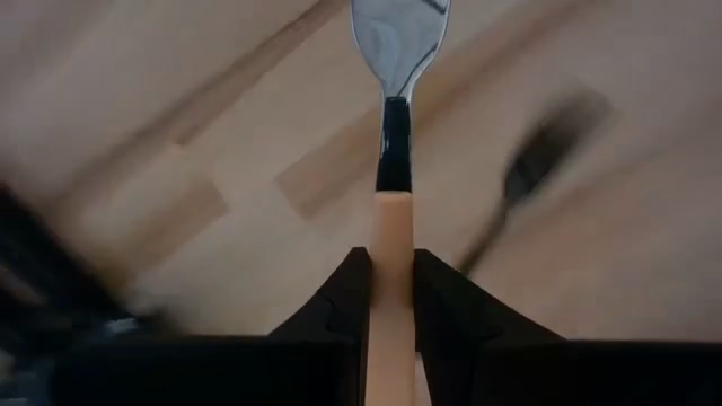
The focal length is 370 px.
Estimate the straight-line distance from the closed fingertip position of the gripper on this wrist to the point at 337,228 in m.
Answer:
0.096

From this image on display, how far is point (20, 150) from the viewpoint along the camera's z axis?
198 millimetres

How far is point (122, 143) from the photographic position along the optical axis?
193 millimetres

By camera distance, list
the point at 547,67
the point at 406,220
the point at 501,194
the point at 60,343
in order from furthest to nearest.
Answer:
1. the point at 60,343
2. the point at 501,194
3. the point at 547,67
4. the point at 406,220

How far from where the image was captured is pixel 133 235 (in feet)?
0.691

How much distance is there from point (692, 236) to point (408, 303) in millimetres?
191

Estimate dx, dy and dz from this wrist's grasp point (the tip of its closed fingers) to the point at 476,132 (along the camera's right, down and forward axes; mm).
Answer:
(46, -56, 71)

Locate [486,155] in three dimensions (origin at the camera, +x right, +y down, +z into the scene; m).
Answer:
(0.062, -0.026, 0.184)

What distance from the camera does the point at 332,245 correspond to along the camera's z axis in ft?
0.674

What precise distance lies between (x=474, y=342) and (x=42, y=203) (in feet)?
0.827

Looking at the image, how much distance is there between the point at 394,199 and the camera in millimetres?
96

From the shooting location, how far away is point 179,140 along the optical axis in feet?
0.627

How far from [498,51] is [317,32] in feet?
0.277

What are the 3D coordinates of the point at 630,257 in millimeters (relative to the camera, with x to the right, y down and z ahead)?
(146, 28, 197)

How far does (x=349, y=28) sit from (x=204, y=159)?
100 mm

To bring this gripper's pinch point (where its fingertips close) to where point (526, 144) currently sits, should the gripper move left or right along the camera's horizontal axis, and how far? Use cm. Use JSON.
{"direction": "right", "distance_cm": 7.1}

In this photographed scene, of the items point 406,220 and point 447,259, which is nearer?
point 406,220

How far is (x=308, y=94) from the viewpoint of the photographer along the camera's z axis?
18.0 cm

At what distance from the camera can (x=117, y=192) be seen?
203 mm

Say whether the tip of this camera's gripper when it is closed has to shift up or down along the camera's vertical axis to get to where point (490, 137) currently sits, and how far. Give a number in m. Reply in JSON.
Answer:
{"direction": "up", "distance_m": 0.054}

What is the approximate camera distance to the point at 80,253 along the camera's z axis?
21.7 cm

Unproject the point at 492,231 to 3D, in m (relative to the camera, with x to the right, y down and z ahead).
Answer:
(0.070, 0.014, 0.197)

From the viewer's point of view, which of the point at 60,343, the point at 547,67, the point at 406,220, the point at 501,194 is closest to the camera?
the point at 406,220

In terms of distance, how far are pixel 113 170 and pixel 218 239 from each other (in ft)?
0.221

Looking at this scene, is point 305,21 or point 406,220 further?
point 305,21

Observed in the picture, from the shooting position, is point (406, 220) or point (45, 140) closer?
point (406, 220)
